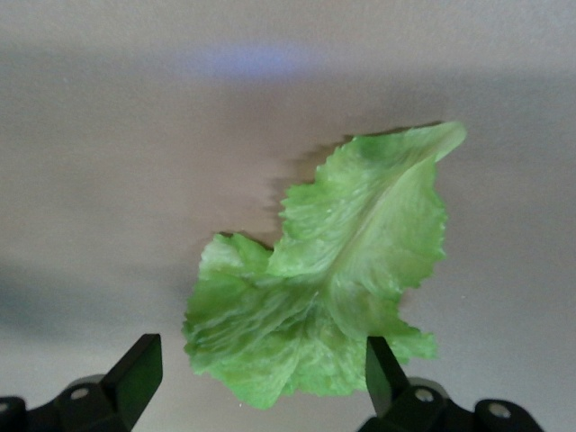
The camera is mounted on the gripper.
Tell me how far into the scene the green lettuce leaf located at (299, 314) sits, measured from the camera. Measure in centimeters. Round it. Approximately 16cm.
